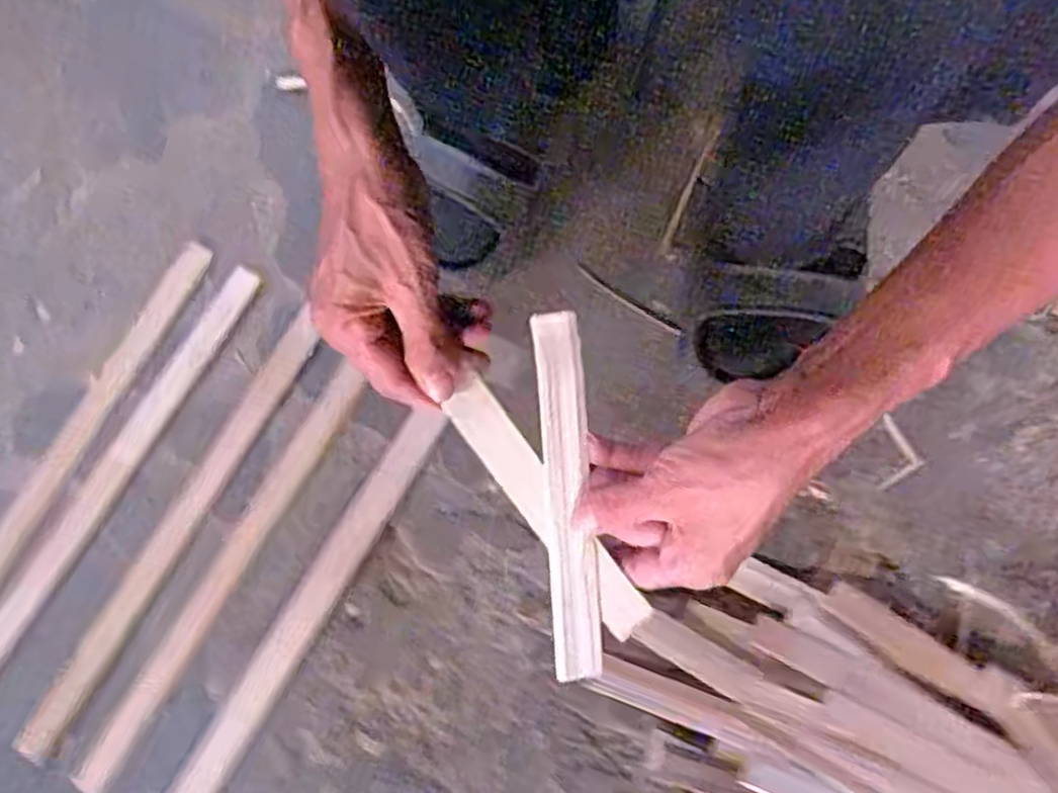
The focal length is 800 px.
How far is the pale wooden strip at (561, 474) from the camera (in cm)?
41.0
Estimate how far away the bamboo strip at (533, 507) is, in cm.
41.4
